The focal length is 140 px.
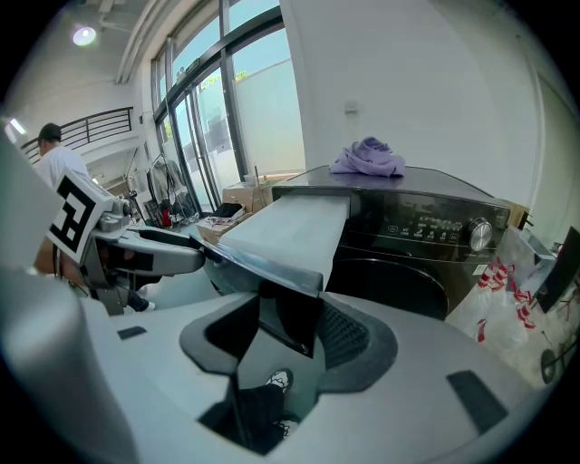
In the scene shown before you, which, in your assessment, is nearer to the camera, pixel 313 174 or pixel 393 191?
pixel 393 191

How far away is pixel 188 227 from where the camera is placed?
7.666ft

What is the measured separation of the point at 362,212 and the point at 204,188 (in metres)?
2.678

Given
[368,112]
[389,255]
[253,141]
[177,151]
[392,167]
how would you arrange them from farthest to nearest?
[177,151], [253,141], [368,112], [392,167], [389,255]

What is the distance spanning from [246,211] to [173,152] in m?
2.657

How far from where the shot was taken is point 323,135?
873 millimetres

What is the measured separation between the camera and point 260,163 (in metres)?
1.532

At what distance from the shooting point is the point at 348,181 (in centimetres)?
28.7

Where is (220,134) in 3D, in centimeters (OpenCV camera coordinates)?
(-95.1, -126.7, 154.7)

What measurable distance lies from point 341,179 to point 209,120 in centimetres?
225.4

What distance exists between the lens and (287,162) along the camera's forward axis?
1376mm

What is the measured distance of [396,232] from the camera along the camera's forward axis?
22.7cm

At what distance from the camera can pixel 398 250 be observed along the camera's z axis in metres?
0.238

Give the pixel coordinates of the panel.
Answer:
(288, 318)

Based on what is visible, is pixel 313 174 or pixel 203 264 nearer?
pixel 203 264

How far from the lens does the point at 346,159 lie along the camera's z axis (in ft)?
1.254

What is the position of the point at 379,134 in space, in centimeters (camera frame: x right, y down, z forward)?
(59.5, -61.7, 71.4)

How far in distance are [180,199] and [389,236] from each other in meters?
3.177
